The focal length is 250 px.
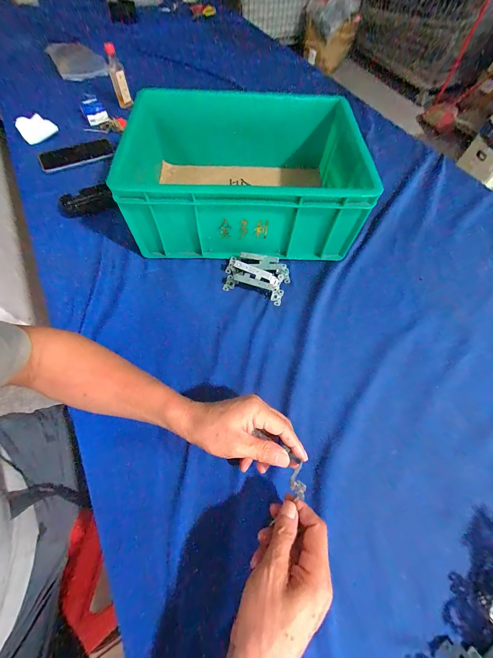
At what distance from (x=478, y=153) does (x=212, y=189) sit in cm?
194.2

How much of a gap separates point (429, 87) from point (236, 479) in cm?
292.7

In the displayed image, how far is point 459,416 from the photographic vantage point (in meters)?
0.36

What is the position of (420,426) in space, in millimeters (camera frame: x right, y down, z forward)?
(243, 136, 355)

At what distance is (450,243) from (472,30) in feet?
7.61

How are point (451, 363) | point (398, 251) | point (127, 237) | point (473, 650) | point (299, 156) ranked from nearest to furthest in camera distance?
point (473, 650)
point (451, 363)
point (398, 251)
point (299, 156)
point (127, 237)

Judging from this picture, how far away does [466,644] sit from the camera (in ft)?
0.84

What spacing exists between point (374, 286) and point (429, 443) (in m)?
0.26

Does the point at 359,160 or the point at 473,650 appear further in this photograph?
the point at 359,160

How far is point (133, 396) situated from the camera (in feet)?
1.01

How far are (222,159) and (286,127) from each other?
0.15m

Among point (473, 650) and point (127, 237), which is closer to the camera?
point (473, 650)

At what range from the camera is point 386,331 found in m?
0.42

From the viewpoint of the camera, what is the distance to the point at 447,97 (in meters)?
1.86

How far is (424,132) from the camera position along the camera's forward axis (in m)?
2.00

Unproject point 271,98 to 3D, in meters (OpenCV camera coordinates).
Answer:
(0.046, -0.431, 0.476)

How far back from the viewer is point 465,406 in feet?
1.20

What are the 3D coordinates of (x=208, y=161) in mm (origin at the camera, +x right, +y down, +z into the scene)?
(-86, -379, 576)

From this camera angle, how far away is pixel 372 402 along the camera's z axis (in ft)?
1.20

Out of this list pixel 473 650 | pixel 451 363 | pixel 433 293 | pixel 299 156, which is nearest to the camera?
pixel 473 650

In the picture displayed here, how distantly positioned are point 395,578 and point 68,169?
0.91 meters

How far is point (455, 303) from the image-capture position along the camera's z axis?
1.462 feet

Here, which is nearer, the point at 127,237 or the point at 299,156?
the point at 299,156
